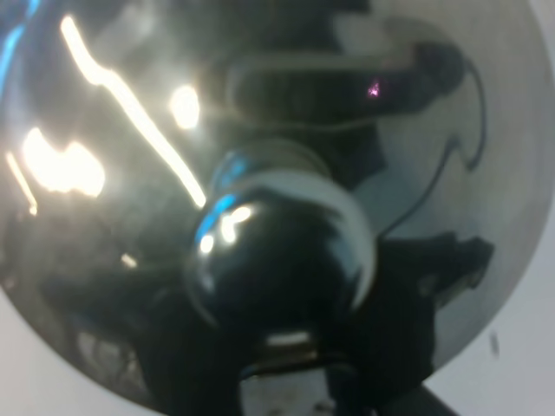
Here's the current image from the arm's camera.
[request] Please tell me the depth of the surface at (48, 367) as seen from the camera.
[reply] Around 303 millimeters
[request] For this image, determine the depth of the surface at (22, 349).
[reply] Around 301 millimeters
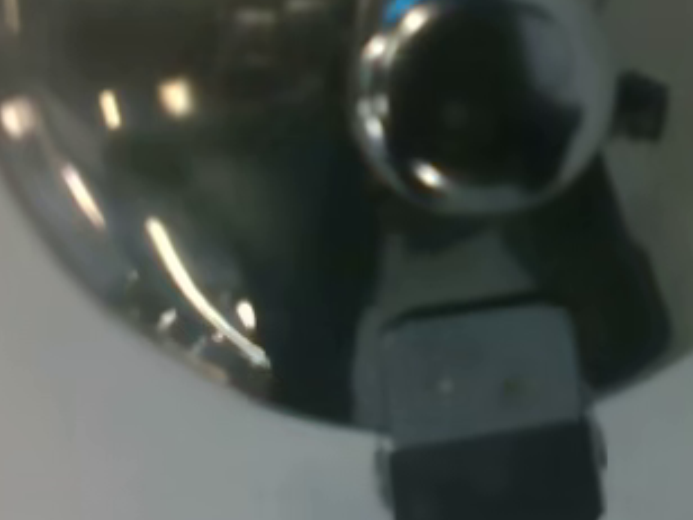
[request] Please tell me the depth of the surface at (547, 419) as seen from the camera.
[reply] Around 121 millimeters
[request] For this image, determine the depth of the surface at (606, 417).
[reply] Around 232 millimeters
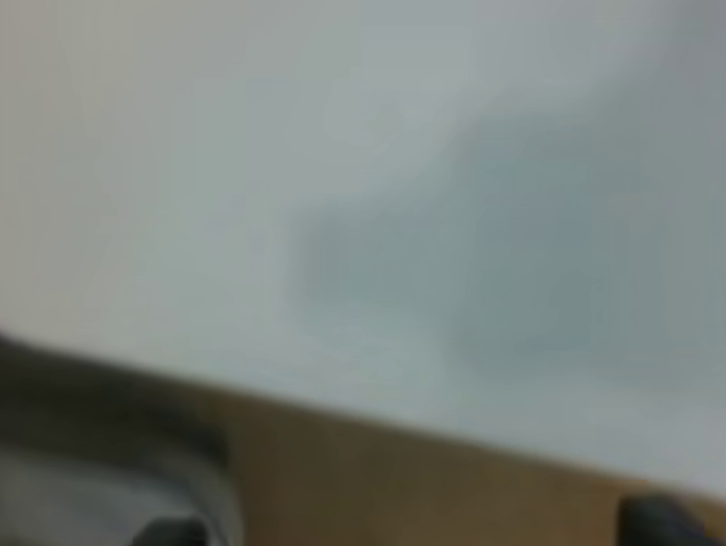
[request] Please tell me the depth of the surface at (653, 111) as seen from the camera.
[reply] Around 280 millimeters
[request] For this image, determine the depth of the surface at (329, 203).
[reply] Around 279 millimeters
